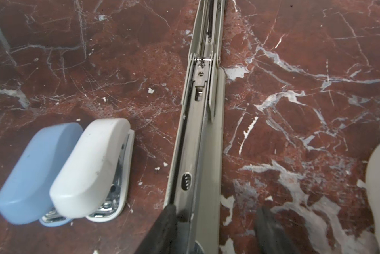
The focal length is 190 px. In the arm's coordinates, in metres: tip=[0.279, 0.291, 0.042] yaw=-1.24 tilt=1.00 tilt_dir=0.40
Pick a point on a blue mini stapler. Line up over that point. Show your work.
Blue mini stapler: pixel (34, 172)
Where the gripper would land: (216, 216)
Gap right in the image ≈ -0.102 m
Gap up in the image ≈ 0.020 m
Image right, in the arm's axes = (cos(yaw), sin(yaw)) = (cos(-1.24), sin(-1.24)) = (0.325, -0.946)
Image up, in the arm's axes = (-sin(yaw), cos(yaw)) = (0.946, 0.325)
Move = gap right × image right + gap up × image up = -0.102 × (0.325, -0.946) + 0.020 × (0.946, 0.325) = (-0.014, 0.103) m
New position = tip + move = (0.279, 0.291) + (-0.014, 0.103) = (0.265, 0.394) m
Distance to move = √((-0.014)² + 0.103²) = 0.104 m
Lined up before moving (within 0.02 m)? 0.104 ≥ 0.02, so no
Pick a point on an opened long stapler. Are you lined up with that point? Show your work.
Opened long stapler: pixel (201, 97)
Where the gripper would land: (216, 216)
Gap right in the image ≈ -0.009 m
Gap up in the image ≈ 0.071 m
Image right, in the arm's axes = (cos(yaw), sin(yaw)) = (cos(-1.24), sin(-1.24)) = (0.325, -0.946)
Image up, in the arm's axes = (-sin(yaw), cos(yaw)) = (0.946, 0.325)
Move = gap right × image right + gap up × image up = -0.009 × (0.325, -0.946) + 0.071 × (0.946, 0.325) = (0.064, 0.032) m
New position = tip + move = (0.279, 0.291) + (0.064, 0.032) = (0.343, 0.323) m
Distance to move = √(0.064² + 0.032²) = 0.072 m
Lined up (within 0.02 m)? 0.072 ≥ 0.02, so no
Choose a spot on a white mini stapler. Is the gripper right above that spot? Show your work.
White mini stapler: pixel (90, 166)
Where the gripper would land: (216, 216)
Gap right in the image ≈ -0.070 m
Gap up in the image ≈ 0.023 m
Image right, in the arm's axes = (cos(yaw), sin(yaw)) = (cos(-1.24), sin(-1.24)) = (0.325, -0.946)
Image up, in the arm's axes = (-sin(yaw), cos(yaw)) = (0.946, 0.325)
Move = gap right × image right + gap up × image up = -0.070 × (0.325, -0.946) + 0.023 × (0.946, 0.325) = (-0.001, 0.074) m
New position = tip + move = (0.279, 0.291) + (-0.001, 0.074) = (0.278, 0.365) m
Distance to move = √((-0.001)² + 0.074²) = 0.074 m
Lined up (within 0.02 m)? 0.074 ≥ 0.02, so no
